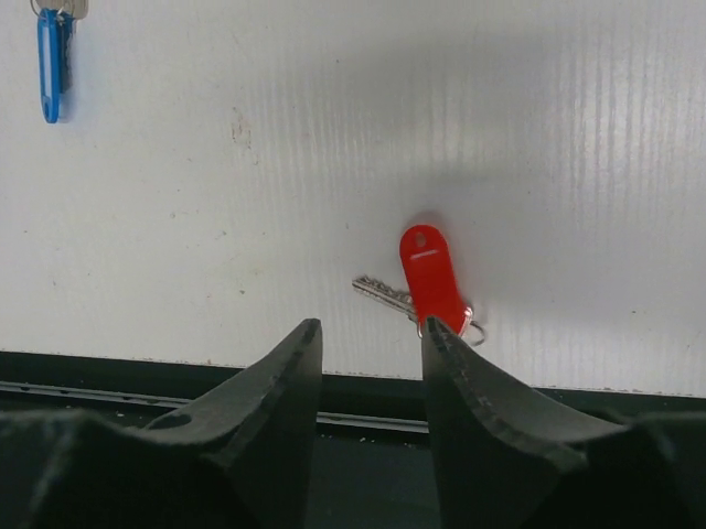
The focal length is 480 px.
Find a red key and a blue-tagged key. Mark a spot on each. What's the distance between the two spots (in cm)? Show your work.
Red key: at (424, 247), depth ≈ 19.5 cm
Blue-tagged key: at (56, 22), depth ≈ 20.8 cm
Offset in the image plane ≈ 18.9 cm
Depth offset = 20.8 − 19.5 = 1.3 cm
Straight-line distance = √(offset in the image plane² + depth offset²) = √(18.9² + 1.3²) = 18.9 cm
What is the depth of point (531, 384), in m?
0.204
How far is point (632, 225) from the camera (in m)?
0.175
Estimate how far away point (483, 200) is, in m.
0.187
